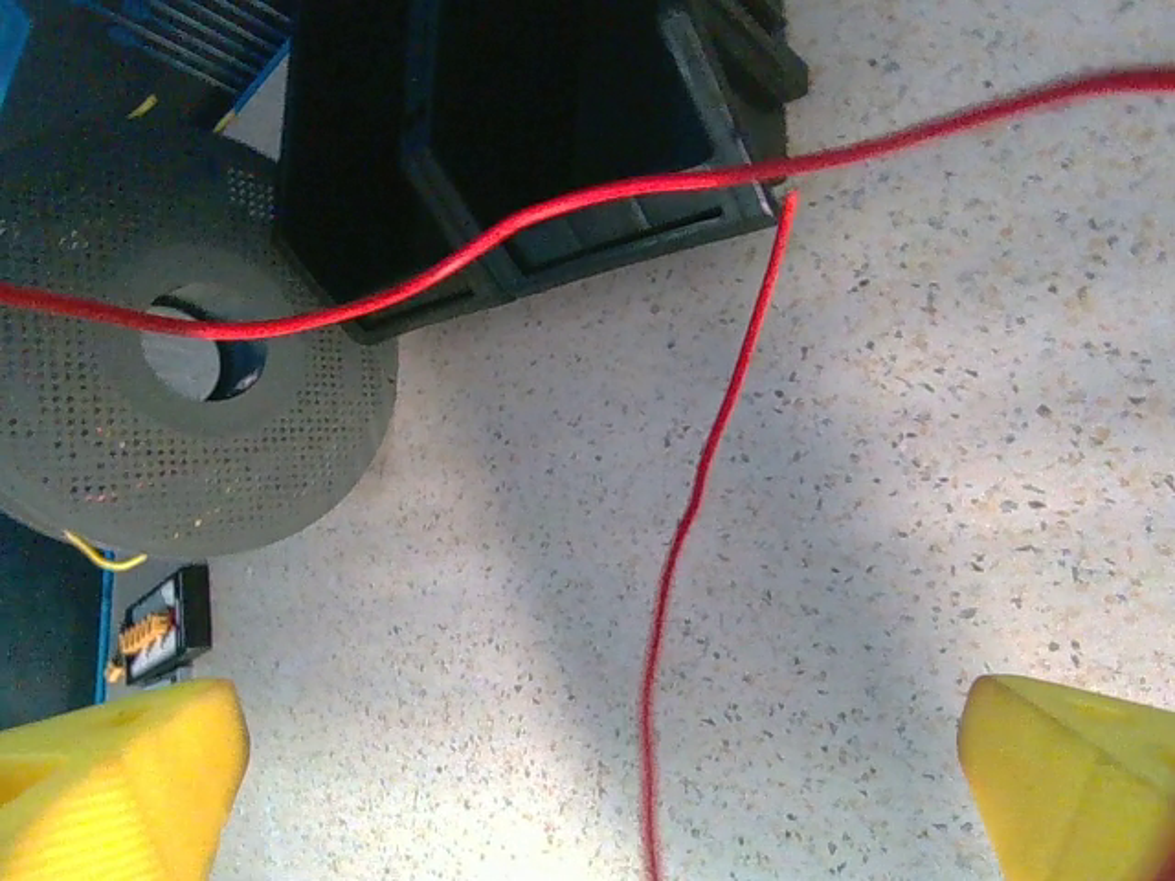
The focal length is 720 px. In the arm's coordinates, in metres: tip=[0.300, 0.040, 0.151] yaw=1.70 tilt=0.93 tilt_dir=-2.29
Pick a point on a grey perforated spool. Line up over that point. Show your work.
Grey perforated spool: pixel (136, 215)
Going straight down, the gripper lands at: (946, 641)
Error right in the picture ≈ -0.272 m
Error up in the picture ≈ 0.175 m
Picture right, in the arm's axes = (cos(yaw), sin(yaw)) = (cos(1.70), sin(1.70)) = (-0.129, 0.992)
Picture up, in the arm's axes = (-sin(yaw), cos(yaw)) = (-0.992, -0.129)
Move = error right × picture right + error up × picture up = -0.272 × (-0.129, 0.992) + 0.175 × (-0.992, -0.129) = (-0.139, -0.292) m
Target = tip + move = (0.300, 0.040) + (-0.139, -0.292) = (0.161, -0.252) m
Length of the move = √((-0.139)² + (-0.292)²) = 0.323 m
Lined up to begin with (within 0.02 m)? 0.323 ≥ 0.02, so no
